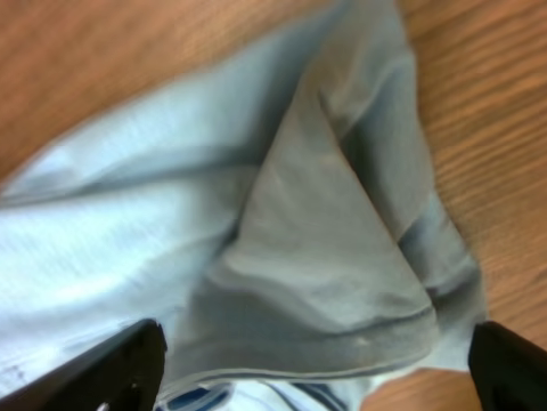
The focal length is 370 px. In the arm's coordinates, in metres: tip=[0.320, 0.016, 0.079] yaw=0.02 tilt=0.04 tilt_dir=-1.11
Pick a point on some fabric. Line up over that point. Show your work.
Fabric: pixel (230, 215)
Spot straight below the gripper: (315, 218)
Offset right in the image ≈ -0.038 m
Offset up in the image ≈ -0.005 m
Image right, in the arm's axes = (cos(yaw), sin(yaw)) = (cos(0.02), sin(0.02)) = (1.000, 0.020)
Image up, in the arm's axes = (-sin(yaw), cos(yaw)) = (-0.020, 1.000)
Move = offset right × image right + offset up × image up = -0.038 × (1.000, 0.020) + (-0.005) × (-0.020, 1.000) = (-0.038, -0.006) m
Target = tip + move = (0.320, 0.016) + (-0.038, -0.006) = (0.282, 0.010) m
Length of the move = √((-0.038)² + (-0.006)²) = 0.038 m
Lined up before moving (within 0.02 m)? 0.038 ≥ 0.02, so no
